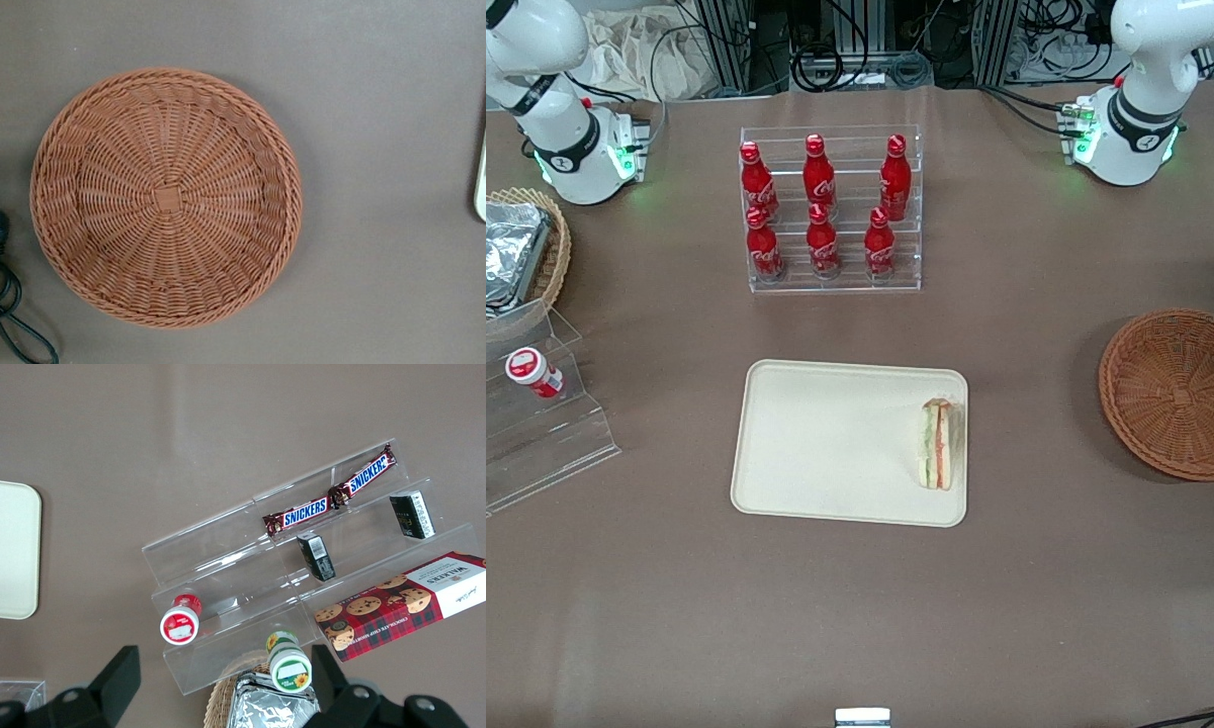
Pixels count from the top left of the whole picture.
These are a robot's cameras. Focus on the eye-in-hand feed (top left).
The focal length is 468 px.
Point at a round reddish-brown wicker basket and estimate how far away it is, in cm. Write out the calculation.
Position in the image: (166, 198)
Edge pixels: (31, 190), (300, 205)
Span in pixels = √((300 - 31)² + (205 - 190)²) = 269 px
Physical span ≈ 29.0 cm
Depth = focal length × physical span / span in pixels = 468 × 29.0 / 269 = 50.5 cm
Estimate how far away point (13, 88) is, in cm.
53.1
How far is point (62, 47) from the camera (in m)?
0.517
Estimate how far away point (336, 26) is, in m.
0.501
